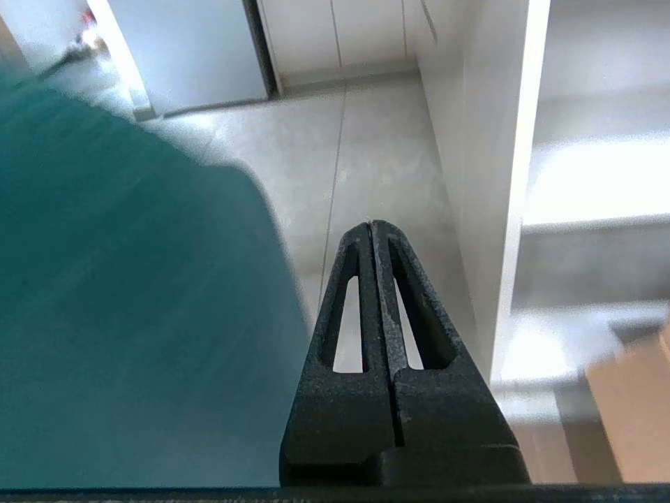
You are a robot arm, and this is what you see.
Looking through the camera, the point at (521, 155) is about 0.5 m away.
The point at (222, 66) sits 2.1 m from the camera.
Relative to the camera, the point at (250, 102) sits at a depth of 2.2 m.
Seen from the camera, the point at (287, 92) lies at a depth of 2.2 m.
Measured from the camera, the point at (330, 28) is 2.1 m away.
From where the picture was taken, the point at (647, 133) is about 0.7 m away.
